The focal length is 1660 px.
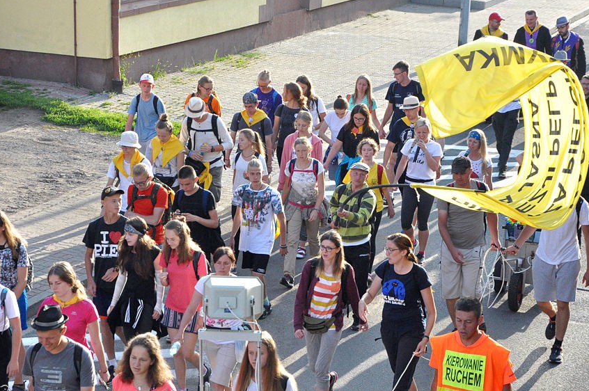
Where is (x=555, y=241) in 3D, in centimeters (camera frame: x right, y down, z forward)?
(259, 45, 1654)

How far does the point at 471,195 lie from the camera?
37.0 feet

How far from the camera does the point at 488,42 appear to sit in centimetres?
1170

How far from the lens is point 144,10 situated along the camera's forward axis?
114ft

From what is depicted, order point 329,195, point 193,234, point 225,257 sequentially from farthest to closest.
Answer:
point 329,195 → point 193,234 → point 225,257

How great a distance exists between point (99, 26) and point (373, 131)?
41.8 ft

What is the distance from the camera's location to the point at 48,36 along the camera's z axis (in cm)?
3362

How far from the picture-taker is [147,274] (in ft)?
49.4

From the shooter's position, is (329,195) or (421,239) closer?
(421,239)

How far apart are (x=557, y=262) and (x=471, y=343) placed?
4796 mm

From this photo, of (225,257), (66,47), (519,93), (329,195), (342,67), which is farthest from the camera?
(342,67)

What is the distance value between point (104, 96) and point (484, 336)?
2179cm

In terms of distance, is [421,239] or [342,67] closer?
[421,239]

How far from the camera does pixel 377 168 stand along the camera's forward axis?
19.2 metres

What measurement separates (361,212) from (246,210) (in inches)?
52.9

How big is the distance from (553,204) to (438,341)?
1.33 metres

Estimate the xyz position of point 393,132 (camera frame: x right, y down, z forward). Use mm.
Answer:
(1293, -827, 21803)

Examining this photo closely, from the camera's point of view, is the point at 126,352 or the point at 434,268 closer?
the point at 126,352

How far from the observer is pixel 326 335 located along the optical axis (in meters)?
14.3

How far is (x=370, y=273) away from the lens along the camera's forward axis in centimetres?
1893

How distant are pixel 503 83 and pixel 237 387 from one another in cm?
281

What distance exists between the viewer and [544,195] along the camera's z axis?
12.3 metres

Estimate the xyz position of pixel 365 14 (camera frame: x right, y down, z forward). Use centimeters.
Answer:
(218, -557, 5115)
